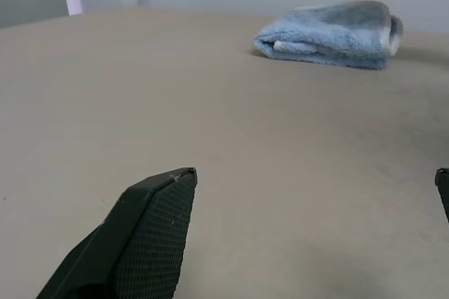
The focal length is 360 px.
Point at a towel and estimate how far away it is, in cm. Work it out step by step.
Location: (357, 34)
Endpoints: (257, 34), (401, 34)
Span in pixels = 401 - 257 = 144 px
Real span ~ 16.4 cm
Depth = focal length * real span / span in pixels = 360 * 16.4 / 144 = 41.0 cm
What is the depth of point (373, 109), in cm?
30.4
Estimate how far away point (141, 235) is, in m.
0.069
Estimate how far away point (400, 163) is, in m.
0.230
